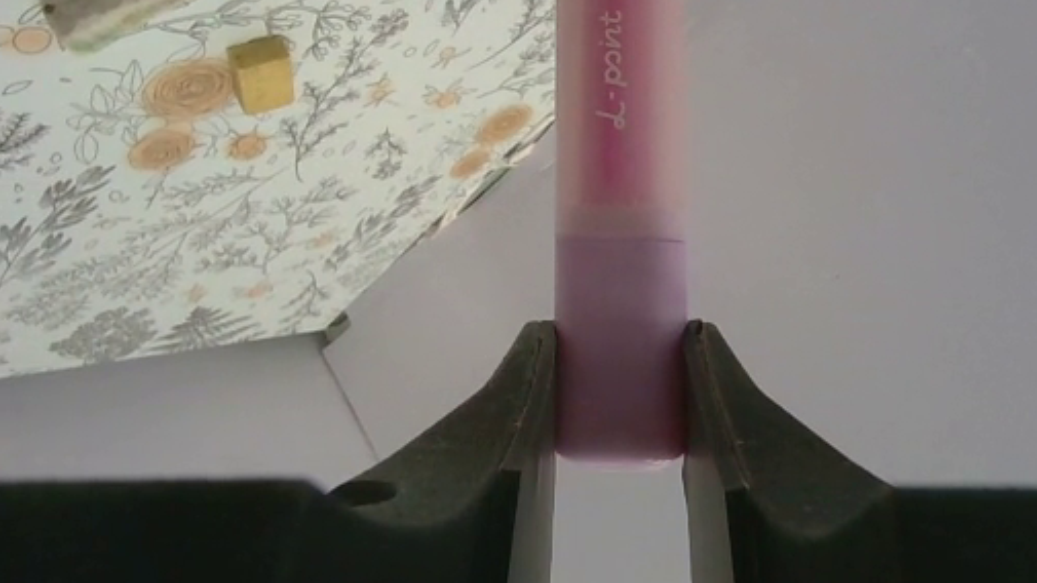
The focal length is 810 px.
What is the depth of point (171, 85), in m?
0.325
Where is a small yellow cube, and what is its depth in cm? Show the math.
Position in the image: (261, 64)
Edge pixels: (233, 81), (291, 69)
Size in the image = √((291 − 233)² + (81 − 69)²) = 59 px
Physical size ≈ 2.3 cm
Depth = focal length × physical size / size in the image = 810 × 2.3 / 59 = 31.6 cm
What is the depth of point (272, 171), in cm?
41.6
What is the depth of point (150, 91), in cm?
32.1
